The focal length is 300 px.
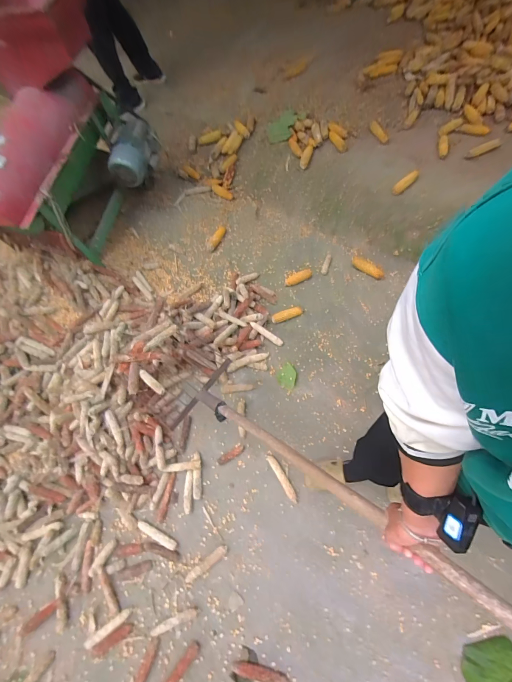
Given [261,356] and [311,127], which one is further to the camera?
[311,127]

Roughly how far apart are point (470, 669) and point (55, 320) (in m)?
1.931

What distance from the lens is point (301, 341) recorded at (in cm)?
135.7

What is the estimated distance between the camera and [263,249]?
62.38 inches

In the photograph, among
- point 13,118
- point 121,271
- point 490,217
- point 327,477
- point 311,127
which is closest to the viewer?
point 490,217

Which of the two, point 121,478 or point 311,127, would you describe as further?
point 311,127

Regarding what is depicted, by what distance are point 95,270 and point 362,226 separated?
133.7 cm

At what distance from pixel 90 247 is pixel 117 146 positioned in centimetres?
48.6

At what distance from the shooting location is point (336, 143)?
1.690 metres

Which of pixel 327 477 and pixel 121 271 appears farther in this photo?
pixel 121 271

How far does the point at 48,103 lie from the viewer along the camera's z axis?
121.9 centimetres

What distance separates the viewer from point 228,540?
1090mm

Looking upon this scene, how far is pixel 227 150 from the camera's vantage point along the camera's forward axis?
179.1 centimetres

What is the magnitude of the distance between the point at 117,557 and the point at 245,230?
60.61 inches

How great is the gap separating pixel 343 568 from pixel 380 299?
3.524 feet

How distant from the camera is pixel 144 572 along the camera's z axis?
108.3 centimetres

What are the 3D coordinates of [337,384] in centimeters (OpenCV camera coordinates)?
(34.2, 18.0, 126.4)

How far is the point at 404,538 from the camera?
0.455m

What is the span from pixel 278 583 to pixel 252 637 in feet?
0.533

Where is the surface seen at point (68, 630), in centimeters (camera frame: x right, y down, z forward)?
(-63.2, 97.7, 106.0)

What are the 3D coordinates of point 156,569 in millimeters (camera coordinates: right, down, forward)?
(-346, 799, 1085)

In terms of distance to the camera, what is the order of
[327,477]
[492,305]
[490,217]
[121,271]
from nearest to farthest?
[490,217] → [492,305] → [327,477] → [121,271]

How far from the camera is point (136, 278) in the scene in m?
1.528
